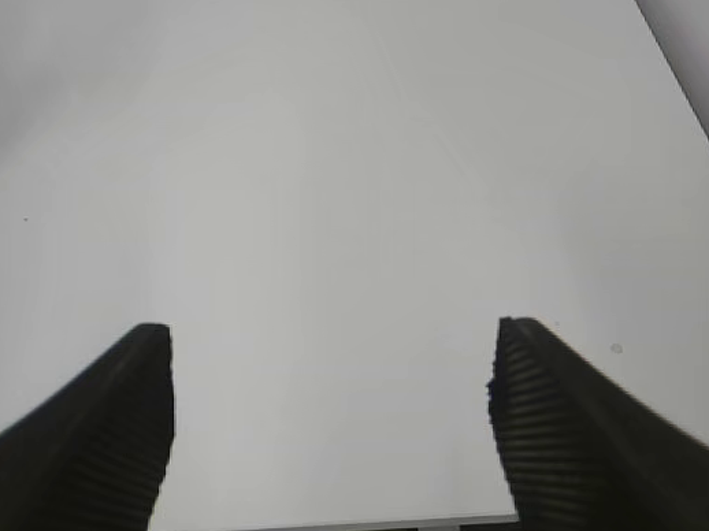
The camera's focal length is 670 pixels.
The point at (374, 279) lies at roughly 405 mm from the camera.
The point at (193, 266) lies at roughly 404 mm from the camera.
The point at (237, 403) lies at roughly 359 mm from the camera.
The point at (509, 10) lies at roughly 553 mm from the camera.
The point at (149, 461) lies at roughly 107 mm from the camera.
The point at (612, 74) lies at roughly 517 mm from the camera.
